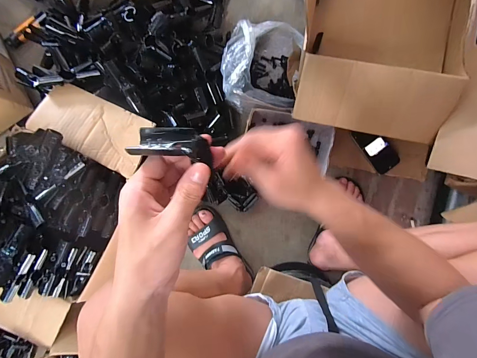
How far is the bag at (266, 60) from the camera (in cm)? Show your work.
Edge pixels: (247, 19), (247, 112)
Physical size ≈ 22.7 cm
Apparent size = 112 − 19 = 93 px
Focal length ≈ 270 px
Depth = focal length × physical size / apparent size = 270 × 22.7 / 93 = 65.9 cm
